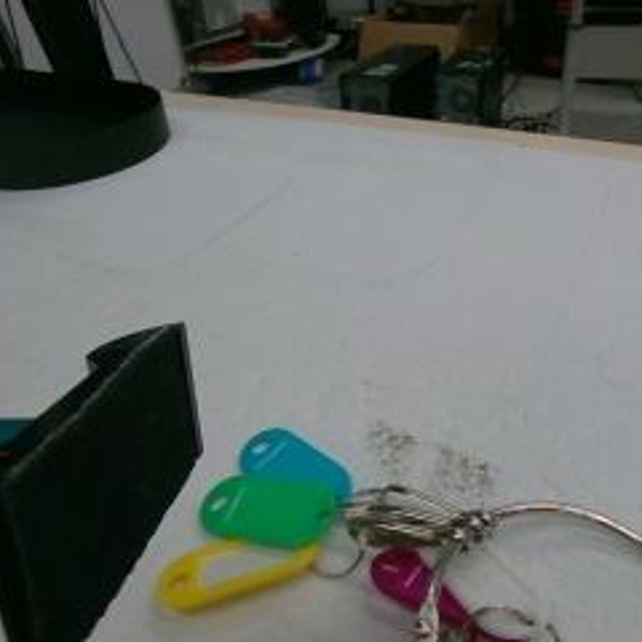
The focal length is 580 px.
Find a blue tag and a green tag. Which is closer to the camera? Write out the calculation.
Blue tag: pixel (276, 456), depth ≈ 20.5 cm
Green tag: pixel (274, 512), depth ≈ 18.4 cm
Comparison: 18.4 < 20.5
Closer to the camera: green tag
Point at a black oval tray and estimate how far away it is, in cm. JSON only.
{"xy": [6, 129], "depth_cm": 50.7}
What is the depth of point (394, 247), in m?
0.322
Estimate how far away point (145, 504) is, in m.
0.078
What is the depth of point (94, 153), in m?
0.408
